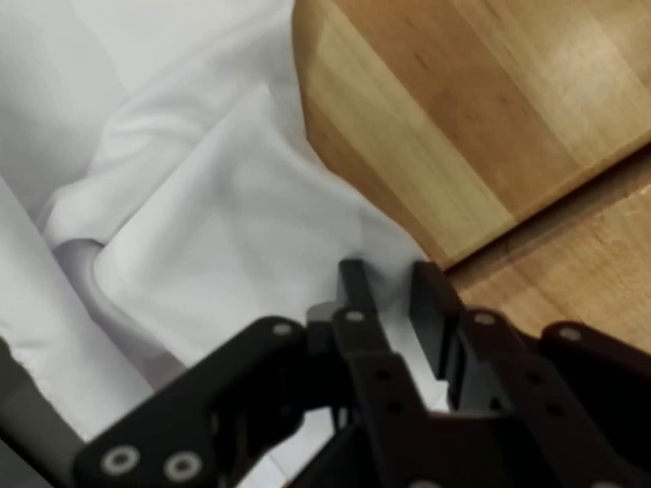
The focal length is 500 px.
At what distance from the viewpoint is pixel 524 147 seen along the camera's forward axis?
0.169 metres

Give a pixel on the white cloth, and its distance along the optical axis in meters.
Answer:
[247,204], 0.176 meters

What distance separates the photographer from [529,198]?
17.5 cm

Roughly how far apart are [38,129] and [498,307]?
199 mm

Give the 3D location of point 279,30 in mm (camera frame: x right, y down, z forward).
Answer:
(-15, -71, 164)

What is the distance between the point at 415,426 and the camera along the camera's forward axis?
8.3cm

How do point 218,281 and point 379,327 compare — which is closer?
point 379,327

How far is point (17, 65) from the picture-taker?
0.627 feet

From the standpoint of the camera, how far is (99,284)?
0.189m

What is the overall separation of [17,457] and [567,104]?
2.380 metres

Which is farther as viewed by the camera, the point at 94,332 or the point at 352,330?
the point at 94,332

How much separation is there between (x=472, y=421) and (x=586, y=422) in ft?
0.062

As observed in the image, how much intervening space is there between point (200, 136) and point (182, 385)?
10.5 centimetres

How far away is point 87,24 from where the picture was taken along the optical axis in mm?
178

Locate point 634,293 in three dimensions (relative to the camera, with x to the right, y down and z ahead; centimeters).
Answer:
(10.9, 1.8, 18.1)

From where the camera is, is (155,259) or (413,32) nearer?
(413,32)

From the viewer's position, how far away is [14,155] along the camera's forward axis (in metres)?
0.210

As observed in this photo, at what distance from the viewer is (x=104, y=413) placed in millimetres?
188
